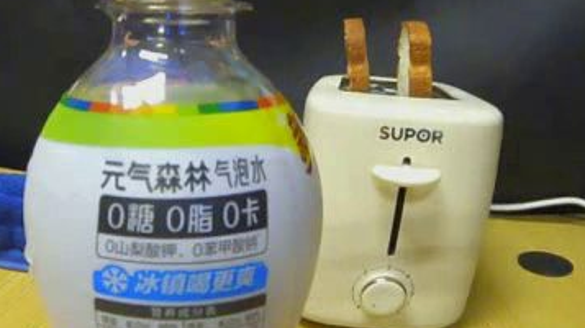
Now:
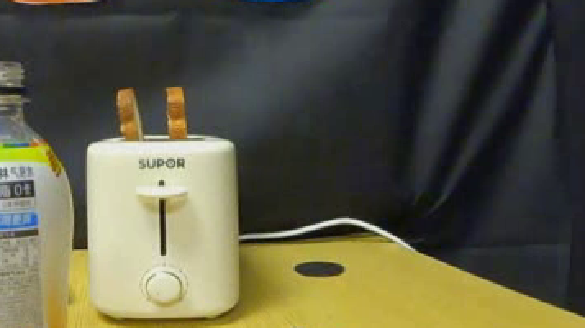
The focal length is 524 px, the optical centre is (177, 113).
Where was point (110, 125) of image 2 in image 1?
[333, 63]
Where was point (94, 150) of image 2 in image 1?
[318, 102]
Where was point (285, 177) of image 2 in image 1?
[524, 141]
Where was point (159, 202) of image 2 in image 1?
[400, 189]
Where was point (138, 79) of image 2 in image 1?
[362, 4]
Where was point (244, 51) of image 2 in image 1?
out of view
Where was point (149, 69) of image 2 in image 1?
out of view
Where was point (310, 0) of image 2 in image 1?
out of view
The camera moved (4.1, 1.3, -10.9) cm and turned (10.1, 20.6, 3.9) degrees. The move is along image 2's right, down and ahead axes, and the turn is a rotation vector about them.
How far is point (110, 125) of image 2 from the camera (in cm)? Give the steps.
Match in image 1: (333, 63)
Lens distortion: too large to triangulate
Depth by eye ~ 68.2 cm
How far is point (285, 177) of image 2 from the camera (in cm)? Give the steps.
Match in image 1: (524, 141)
Lens distortion: too large to triangulate
Depth by eye ~ 68.0 cm
